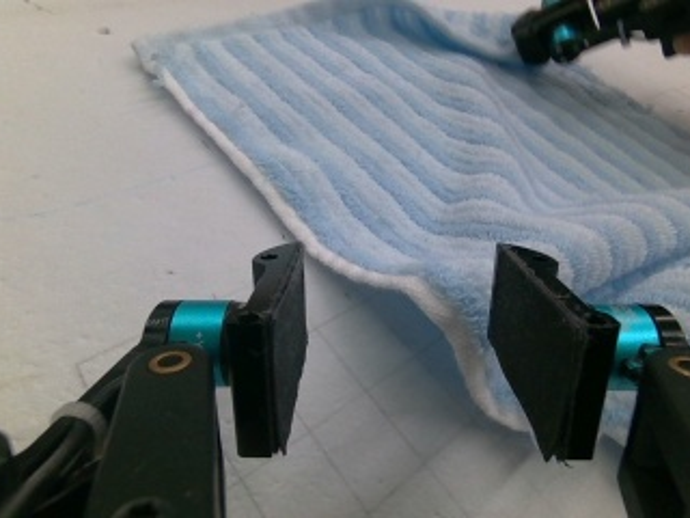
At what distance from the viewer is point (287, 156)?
0.187m

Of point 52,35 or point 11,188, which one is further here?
point 52,35

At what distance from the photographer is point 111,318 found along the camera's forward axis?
131 millimetres

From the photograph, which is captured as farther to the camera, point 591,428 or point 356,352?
point 356,352

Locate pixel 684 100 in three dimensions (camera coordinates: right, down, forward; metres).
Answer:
(0.238, -0.111, 0.321)

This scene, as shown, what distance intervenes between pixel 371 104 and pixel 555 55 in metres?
0.124

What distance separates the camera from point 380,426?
124 mm

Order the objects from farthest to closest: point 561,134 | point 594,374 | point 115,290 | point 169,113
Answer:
point 561,134 → point 169,113 → point 115,290 → point 594,374

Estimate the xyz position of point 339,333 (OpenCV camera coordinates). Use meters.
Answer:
(-0.002, 0.022, 0.141)

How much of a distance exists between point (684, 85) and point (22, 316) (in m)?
0.425

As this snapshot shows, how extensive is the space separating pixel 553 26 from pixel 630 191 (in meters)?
0.107

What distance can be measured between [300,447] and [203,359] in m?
0.060

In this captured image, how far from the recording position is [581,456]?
7.3cm

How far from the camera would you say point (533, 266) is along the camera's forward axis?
0.091 metres

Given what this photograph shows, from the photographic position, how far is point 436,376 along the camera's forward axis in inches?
5.42

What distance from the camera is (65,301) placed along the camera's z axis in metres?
0.132

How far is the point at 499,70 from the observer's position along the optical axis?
0.279 metres
